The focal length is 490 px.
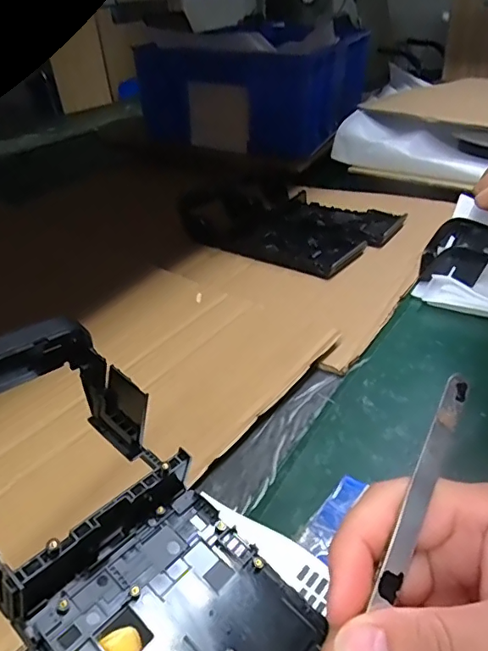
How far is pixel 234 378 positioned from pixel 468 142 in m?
0.56

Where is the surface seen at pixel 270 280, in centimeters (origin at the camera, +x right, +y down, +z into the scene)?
(2.7, -4.4, 49.1)

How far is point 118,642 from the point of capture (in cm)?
15.5

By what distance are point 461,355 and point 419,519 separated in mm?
275

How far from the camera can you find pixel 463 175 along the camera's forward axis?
63.6 cm

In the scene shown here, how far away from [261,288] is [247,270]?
43 millimetres

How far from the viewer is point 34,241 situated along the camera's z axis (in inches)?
23.80

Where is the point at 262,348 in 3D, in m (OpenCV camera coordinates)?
(0.014, 0.019, 0.393)

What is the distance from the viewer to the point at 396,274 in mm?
492

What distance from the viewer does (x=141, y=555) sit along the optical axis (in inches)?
6.96

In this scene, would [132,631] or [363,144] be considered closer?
[132,631]

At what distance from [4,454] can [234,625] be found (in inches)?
8.88

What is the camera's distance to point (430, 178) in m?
0.66

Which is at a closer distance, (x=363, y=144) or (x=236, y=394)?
(x=236, y=394)

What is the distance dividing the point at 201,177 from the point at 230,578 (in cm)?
70.4

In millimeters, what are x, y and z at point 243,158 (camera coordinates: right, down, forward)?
(-1, -267, 788)

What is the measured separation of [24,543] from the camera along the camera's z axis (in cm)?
25.1

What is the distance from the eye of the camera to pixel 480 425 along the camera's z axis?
1.108 ft

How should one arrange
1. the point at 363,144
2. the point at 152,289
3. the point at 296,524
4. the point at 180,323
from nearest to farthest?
the point at 296,524, the point at 180,323, the point at 152,289, the point at 363,144

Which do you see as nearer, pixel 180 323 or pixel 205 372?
pixel 205 372

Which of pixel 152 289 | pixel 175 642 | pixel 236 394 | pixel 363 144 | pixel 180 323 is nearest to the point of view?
pixel 175 642

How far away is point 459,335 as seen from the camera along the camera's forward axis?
0.42 metres
